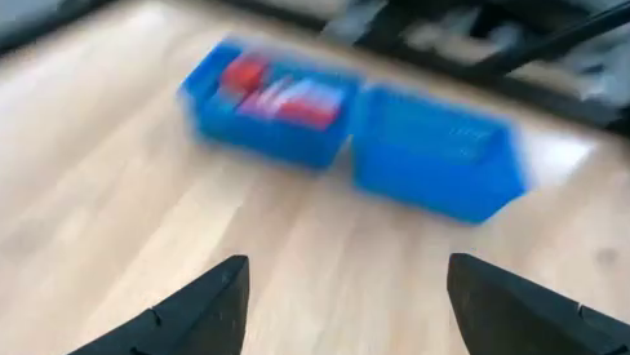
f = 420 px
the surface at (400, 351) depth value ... 0.281 metres
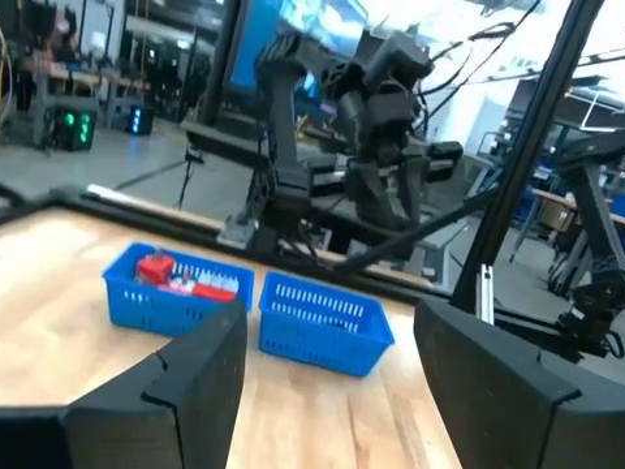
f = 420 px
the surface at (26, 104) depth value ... 4.171 metres
